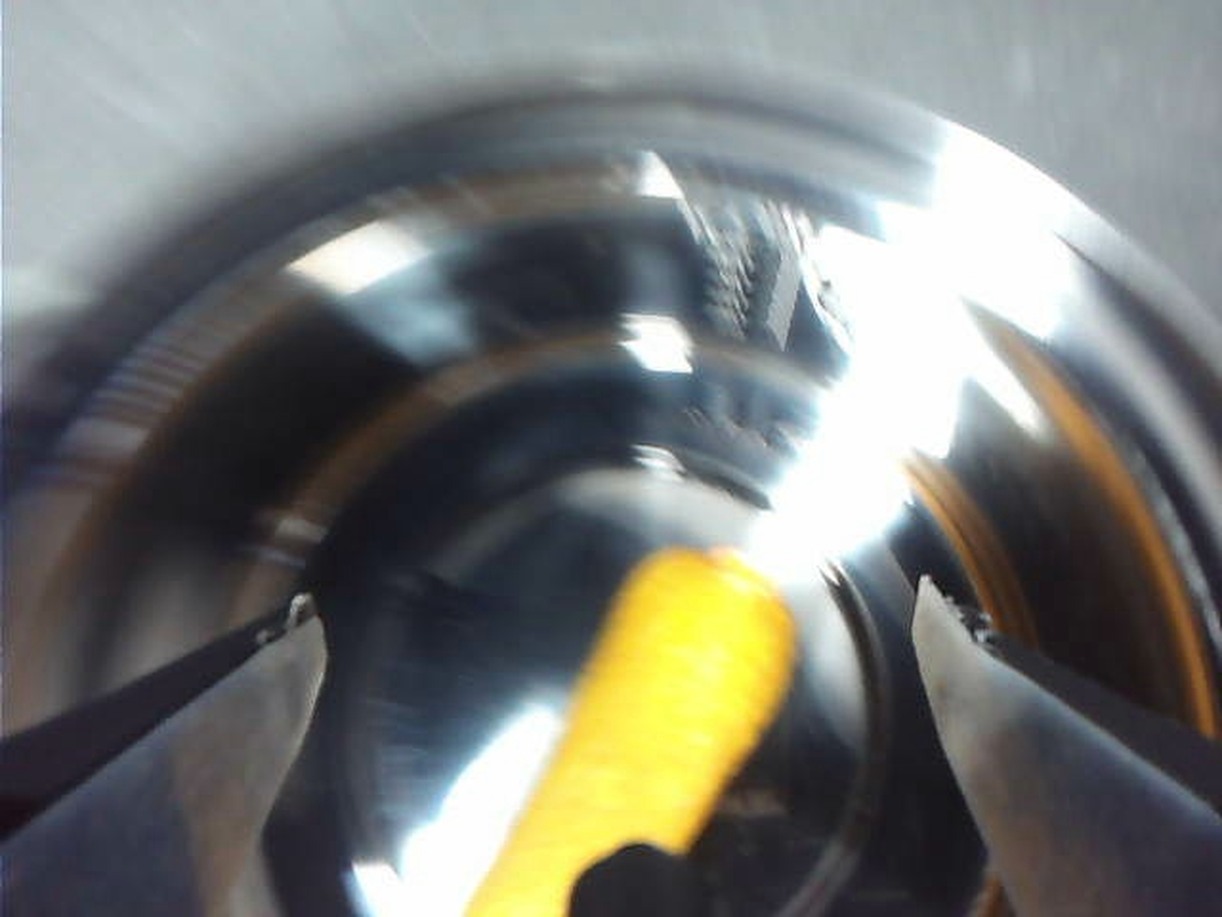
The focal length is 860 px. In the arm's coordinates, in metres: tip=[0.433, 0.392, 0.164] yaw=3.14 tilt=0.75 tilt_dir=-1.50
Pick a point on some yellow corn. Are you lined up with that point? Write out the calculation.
Yellow corn: at (659, 747)
Going straight down, the gripper lands at: (637, 665)
Error right in the image: about 0.004 m
Error up in the image: about -0.016 m
Image right, in the arm's axes = (cos(yaw), sin(yaw)) = (cos(3.14), sin(3.14)) = (-1.000, 0.002)
Image up, in the arm's axes = (-sin(yaw), cos(yaw)) = (-0.002, -1.000)
Move = error right * image right + error up * image up = 0.004 * (-1.000, 0.002) + (-0.016) * (-0.002, -1.000) = (-0.004, 0.016) m
New position = tip + move = (0.433, 0.392) + (-0.004, 0.016) = (0.429, 0.408) m
Distance to move = sqrt((-0.004)^2 + 0.016^2) = 0.016 m
Lined up (within 0.02 m)? 0.016 < 0.02, so yes
